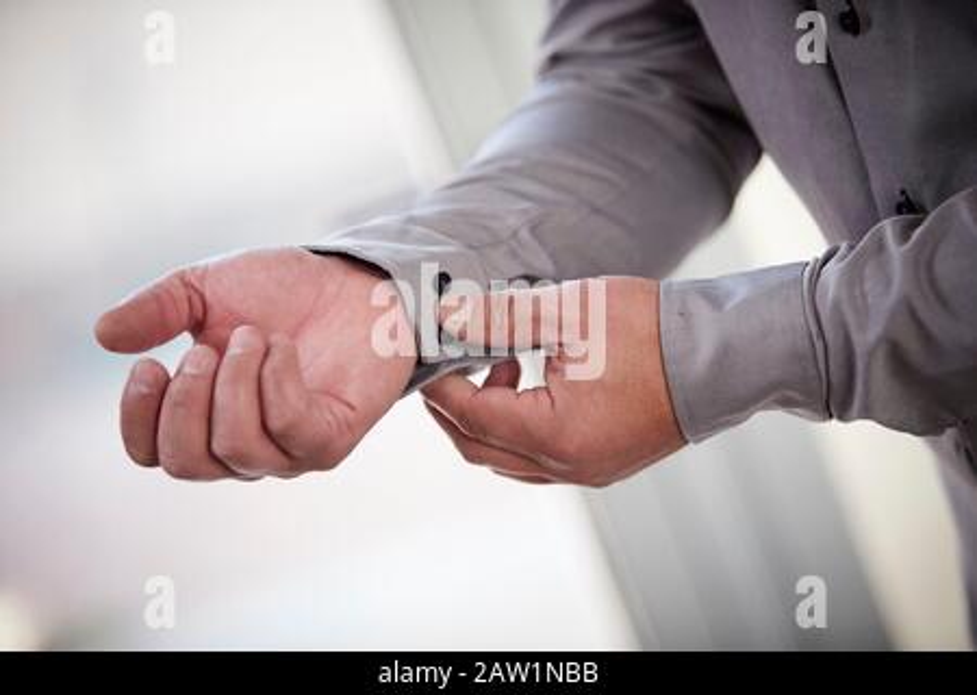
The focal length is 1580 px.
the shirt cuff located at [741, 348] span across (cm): 7.2
